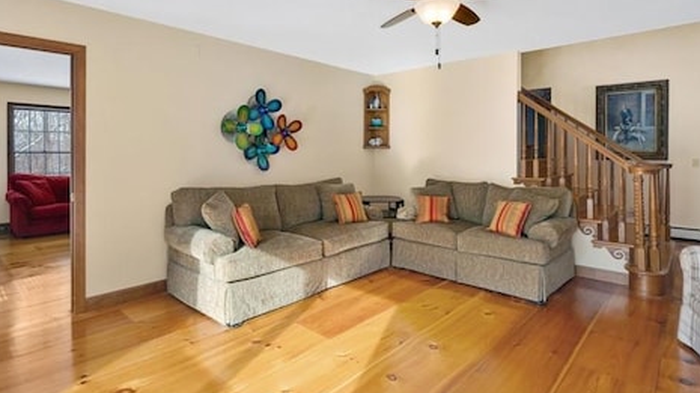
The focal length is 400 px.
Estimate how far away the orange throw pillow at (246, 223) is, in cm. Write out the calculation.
Endpoints: (239, 205), (255, 247)
Physical size ≈ 37.8 cm
Apparent size = √((255 - 239)² + (247 - 205)²) = 45 px
Distance = focal length × physical size / apparent size = 400 × 37.8 / 45 = 336.0 cm
